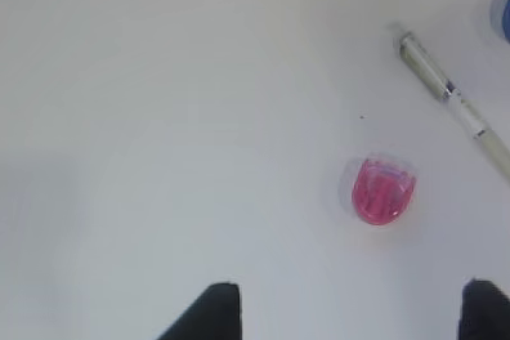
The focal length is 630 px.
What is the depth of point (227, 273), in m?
0.408
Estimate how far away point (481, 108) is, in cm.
43.3
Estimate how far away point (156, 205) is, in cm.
41.4
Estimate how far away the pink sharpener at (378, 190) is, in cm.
40.5
